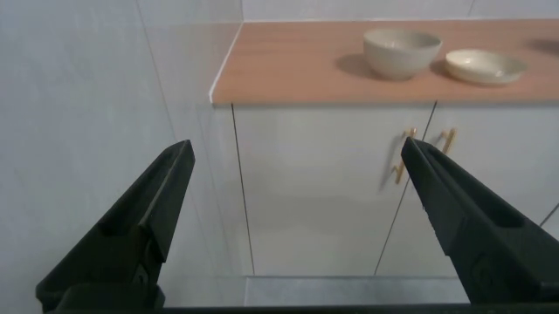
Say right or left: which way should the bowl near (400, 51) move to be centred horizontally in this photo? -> left
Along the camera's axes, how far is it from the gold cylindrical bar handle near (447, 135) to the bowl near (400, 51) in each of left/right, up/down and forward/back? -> 5.6 inches to the left, 5.5 inches up, 3.9 inches back
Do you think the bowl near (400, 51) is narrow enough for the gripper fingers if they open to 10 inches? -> yep
